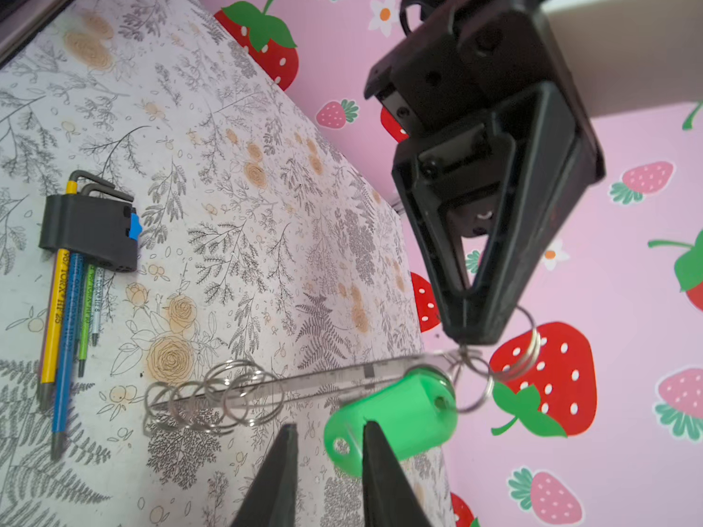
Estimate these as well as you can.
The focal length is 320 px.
Q1. depth of the point at (253, 167)
[A] 43.9 cm [B] 24.1 cm
A1. [A]

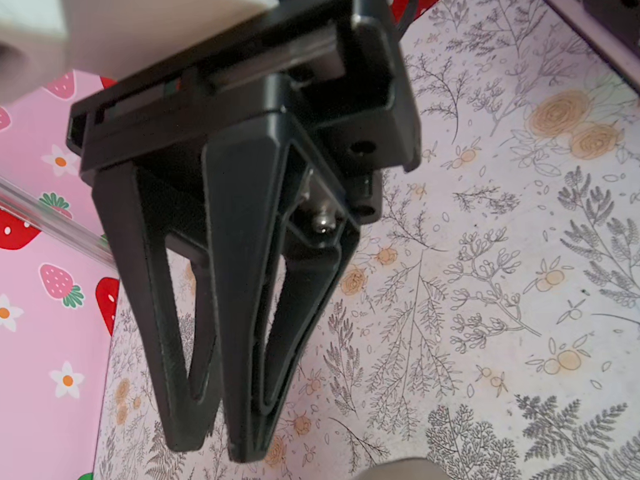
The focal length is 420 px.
Q2. depth of the point at (469, 104)
[A] 17.7 cm [B] 29.0 cm [C] 47.4 cm
A2. [C]

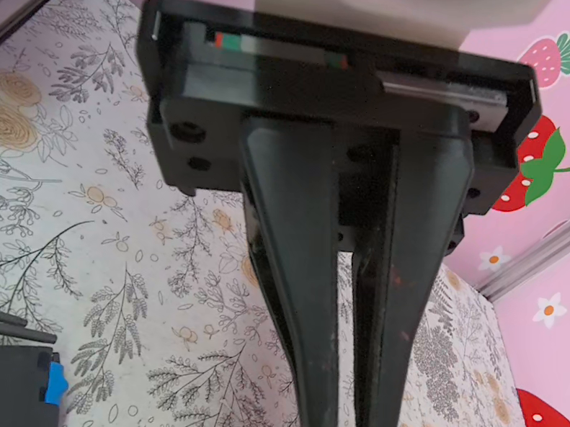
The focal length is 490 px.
Q3. depth of the point at (544, 260)
[A] 272.8 cm [B] 42.9 cm [C] 147.3 cm [D] 79.5 cm
A3. [D]

